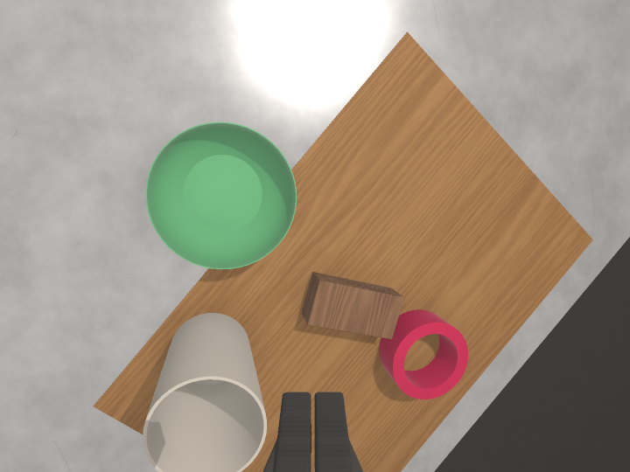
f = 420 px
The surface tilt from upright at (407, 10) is 90°.
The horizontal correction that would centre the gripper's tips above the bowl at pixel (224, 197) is 5.1 cm.
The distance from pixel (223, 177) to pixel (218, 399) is 26.3 cm.
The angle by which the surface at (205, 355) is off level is 89°.
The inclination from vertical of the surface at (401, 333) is 1°.
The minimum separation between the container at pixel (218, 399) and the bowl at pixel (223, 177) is 6.9 cm.
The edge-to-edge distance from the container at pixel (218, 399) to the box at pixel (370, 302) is 7.3 cm.
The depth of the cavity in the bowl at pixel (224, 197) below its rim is 5.4 cm.
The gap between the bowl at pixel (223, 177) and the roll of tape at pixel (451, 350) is 20.4 cm.
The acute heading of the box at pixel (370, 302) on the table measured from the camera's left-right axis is 15°.
